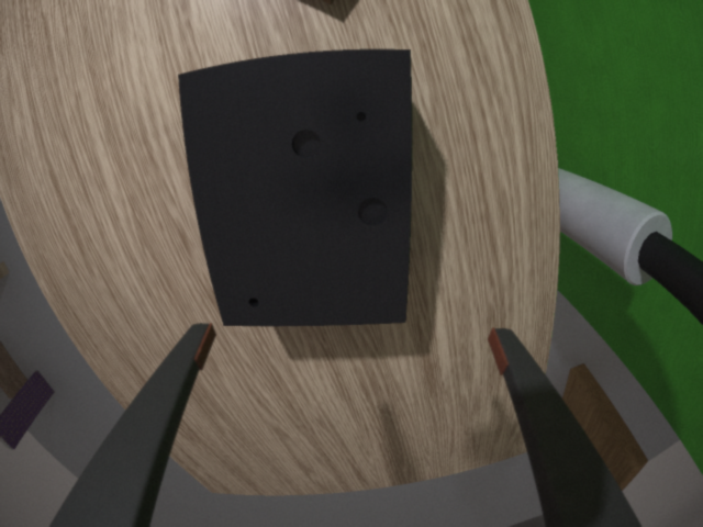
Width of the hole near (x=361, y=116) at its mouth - 5 mm
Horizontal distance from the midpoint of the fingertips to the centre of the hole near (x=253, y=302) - 79 mm
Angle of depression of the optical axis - 64°
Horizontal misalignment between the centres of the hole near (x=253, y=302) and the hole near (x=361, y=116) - 133 mm
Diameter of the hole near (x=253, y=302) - 7 mm
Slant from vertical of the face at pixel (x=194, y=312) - 90°
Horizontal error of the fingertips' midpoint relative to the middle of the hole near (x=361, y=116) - 67 mm
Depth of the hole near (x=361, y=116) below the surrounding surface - 7 mm
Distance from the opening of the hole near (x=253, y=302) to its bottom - 9 mm
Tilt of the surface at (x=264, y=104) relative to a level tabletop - 0°
